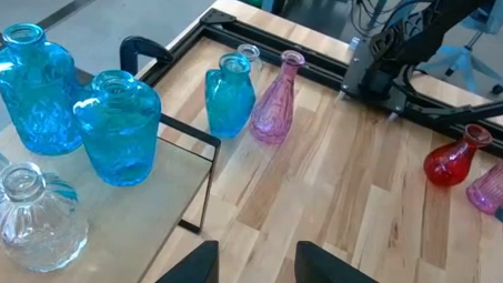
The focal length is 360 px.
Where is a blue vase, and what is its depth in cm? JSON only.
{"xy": [33, 63], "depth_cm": 28.0}
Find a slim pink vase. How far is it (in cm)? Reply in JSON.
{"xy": [270, 120], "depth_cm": 57.7}
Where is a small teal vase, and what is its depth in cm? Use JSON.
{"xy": [118, 109], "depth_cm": 27.6}
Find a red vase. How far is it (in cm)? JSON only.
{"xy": [448, 160], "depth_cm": 58.1}
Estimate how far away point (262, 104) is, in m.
0.57
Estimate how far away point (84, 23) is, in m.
2.13
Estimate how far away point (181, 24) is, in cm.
227.8
